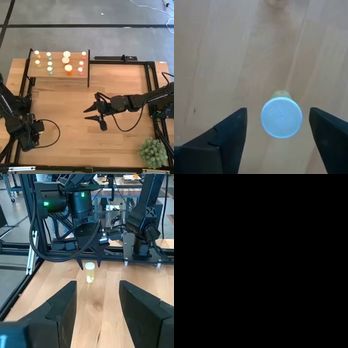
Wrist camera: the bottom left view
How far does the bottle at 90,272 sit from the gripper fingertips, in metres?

The bottle at 90,272 is 0.345 m away.

